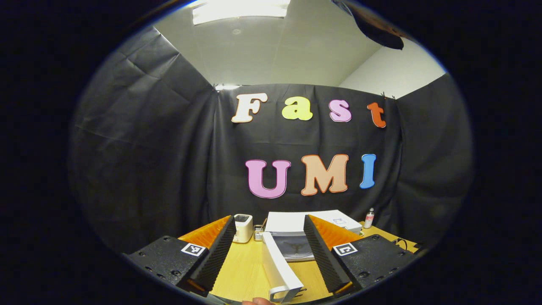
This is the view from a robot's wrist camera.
straight-line distance the surface at (231, 183) to the surface at (341, 70) (inches)	102.1
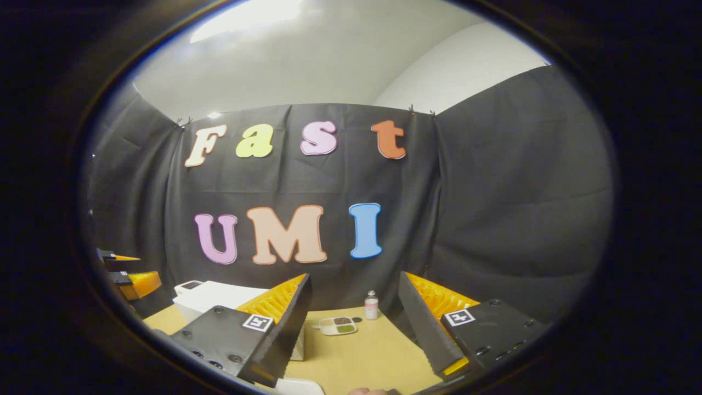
straight-line distance the surface at (450, 167) to the surface at (286, 157) (inches)	37.4
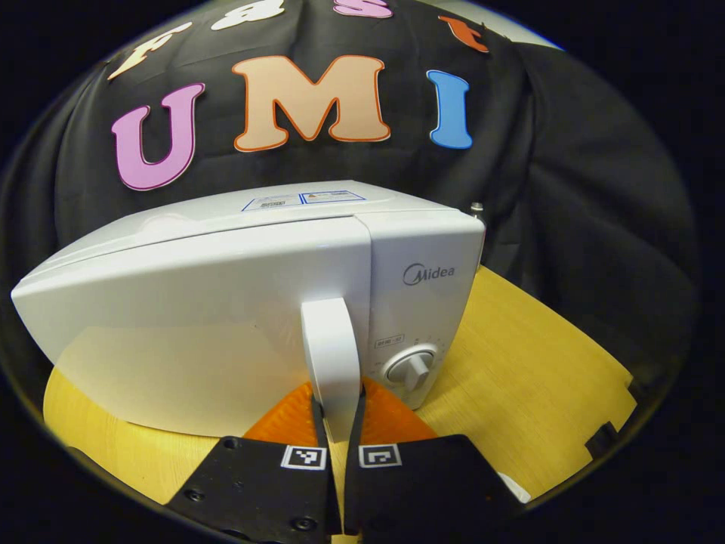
straight-line distance the surface at (206, 247) to the surface at (402, 102) (inches)	23.2
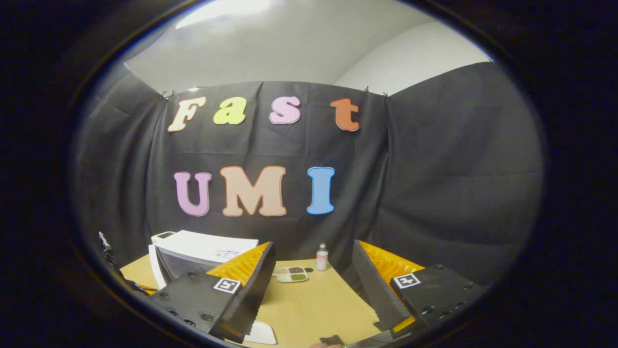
straight-line distance the surface at (310, 263) to the surface at (307, 161) (inches)	27.7
